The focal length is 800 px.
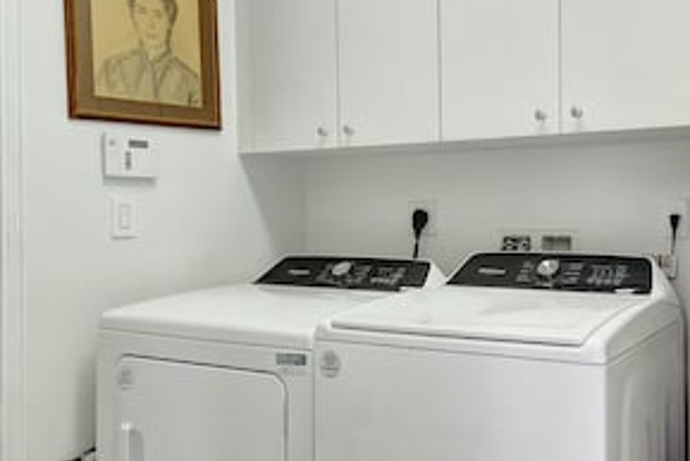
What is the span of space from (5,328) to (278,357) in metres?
0.78

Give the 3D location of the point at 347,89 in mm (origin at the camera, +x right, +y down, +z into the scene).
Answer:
(20, -426, 2525)

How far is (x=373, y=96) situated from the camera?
8.05ft

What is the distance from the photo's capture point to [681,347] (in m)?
1.98

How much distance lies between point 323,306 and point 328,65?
804 millimetres

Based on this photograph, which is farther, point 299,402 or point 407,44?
point 407,44

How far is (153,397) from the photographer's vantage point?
216cm

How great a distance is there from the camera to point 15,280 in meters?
2.26

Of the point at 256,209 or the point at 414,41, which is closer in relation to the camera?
the point at 414,41

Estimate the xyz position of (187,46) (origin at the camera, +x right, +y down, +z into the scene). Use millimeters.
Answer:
(-467, -564, 2689)

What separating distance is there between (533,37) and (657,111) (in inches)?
16.2

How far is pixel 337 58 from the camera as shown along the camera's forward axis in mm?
2552

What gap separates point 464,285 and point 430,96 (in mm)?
548

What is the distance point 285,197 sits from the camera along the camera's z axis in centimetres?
299

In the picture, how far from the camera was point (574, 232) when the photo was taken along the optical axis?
232 cm

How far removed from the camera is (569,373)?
1436 millimetres

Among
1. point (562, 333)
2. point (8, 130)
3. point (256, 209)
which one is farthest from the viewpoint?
point (256, 209)

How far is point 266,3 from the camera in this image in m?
2.76

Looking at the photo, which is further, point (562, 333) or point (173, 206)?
point (173, 206)

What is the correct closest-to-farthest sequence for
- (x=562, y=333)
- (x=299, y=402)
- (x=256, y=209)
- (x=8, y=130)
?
(x=562, y=333) → (x=299, y=402) → (x=8, y=130) → (x=256, y=209)

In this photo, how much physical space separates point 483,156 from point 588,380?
4.04 ft

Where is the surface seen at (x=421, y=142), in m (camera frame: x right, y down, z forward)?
(0.23, -0.25, 2.34)

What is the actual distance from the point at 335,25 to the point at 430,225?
69 centimetres
